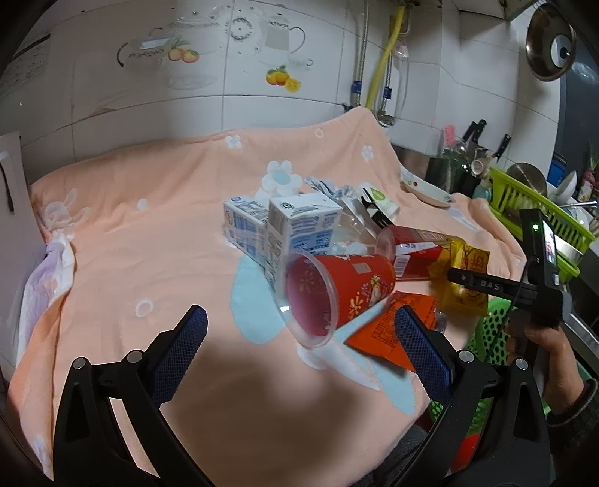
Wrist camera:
distance from camera to the spot at column 215, row 197 - 43.5cm.
the spot at column 311, row 400 / the spot at column 396, row 89 distance - 91.4cm.
spatial distance the spot at column 496, row 241 to the spot at column 215, row 197 - 68.2cm.
distance between the spot at column 340, row 323 and the spot at column 305, row 419 - 8.9cm.
depth separation the spot at column 125, row 213 to the spot at column 396, row 89 - 31.4cm.
closest to lens, the spot at column 496, row 241 or the spot at column 305, row 419 - The spot at column 305, row 419.
